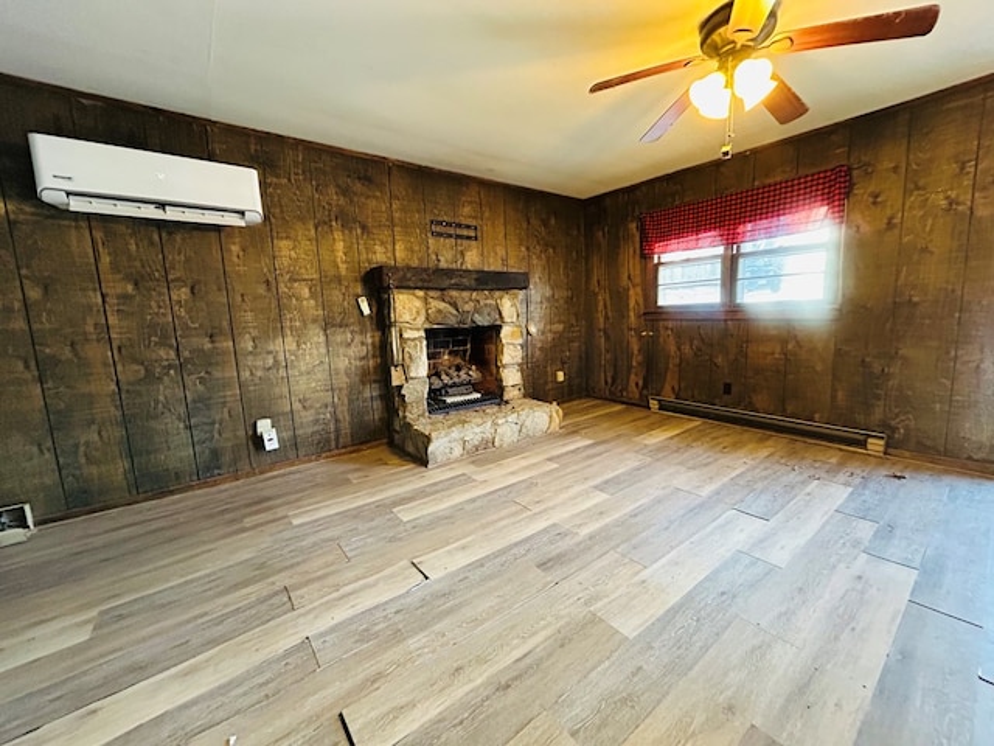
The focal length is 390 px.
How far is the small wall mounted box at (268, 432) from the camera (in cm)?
288.5
